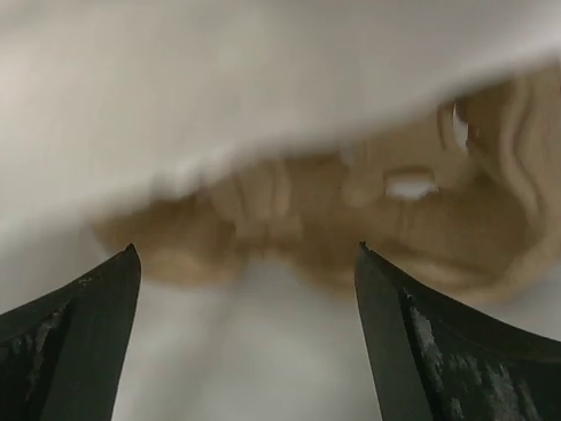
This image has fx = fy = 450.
Query: Depth of point <352, 311> from the viewer?
Result: Approx. 29.6 cm
Query: Looking at this photo, what's the depth of point <10, 5>?
Result: Approx. 25.6 cm
Query: What distance separates point <303, 379> from the camera?
Result: Approx. 30.8 cm
